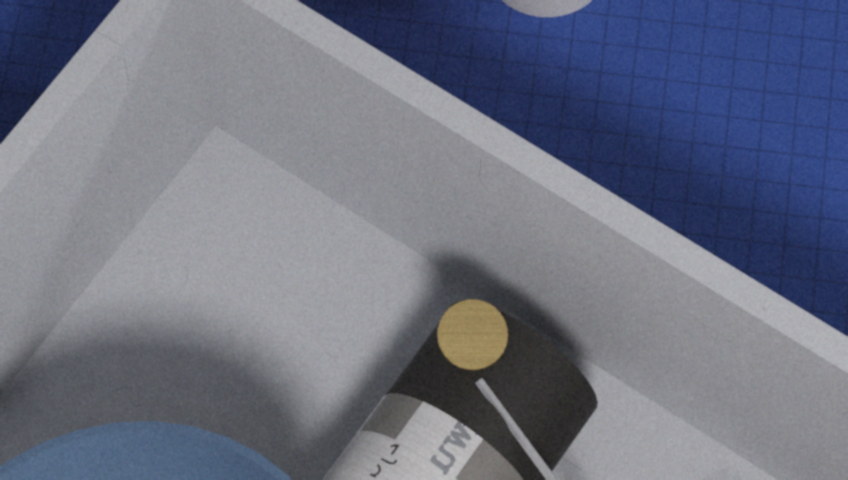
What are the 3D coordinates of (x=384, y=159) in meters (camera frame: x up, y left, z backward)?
(0.027, 0.013, -0.904)

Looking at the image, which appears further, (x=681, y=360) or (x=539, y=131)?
(x=539, y=131)

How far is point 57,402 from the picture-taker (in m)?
0.937

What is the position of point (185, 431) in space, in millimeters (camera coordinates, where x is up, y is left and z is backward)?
(-59, 73, -830)

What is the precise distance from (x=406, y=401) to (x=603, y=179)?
0.139m

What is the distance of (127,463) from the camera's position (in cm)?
84.2

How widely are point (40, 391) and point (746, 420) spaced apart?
0.802 ft

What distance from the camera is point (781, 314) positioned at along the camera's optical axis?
32.34 inches

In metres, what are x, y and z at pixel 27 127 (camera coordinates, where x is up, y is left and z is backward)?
(0.035, 0.125, -0.850)

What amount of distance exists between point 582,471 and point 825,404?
0.366 feet

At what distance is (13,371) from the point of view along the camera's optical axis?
0.937 metres

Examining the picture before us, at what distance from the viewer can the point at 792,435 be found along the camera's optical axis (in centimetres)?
88.2

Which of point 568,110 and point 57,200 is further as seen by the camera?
point 568,110

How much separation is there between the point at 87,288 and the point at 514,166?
18.9cm

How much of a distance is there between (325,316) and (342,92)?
103 millimetres

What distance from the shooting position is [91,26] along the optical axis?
100.0cm

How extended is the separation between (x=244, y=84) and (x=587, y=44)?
0.141 meters

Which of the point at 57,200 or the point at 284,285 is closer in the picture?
the point at 57,200

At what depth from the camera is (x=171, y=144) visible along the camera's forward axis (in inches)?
37.40

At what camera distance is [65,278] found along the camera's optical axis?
36.67 inches

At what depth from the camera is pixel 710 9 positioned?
3.280ft
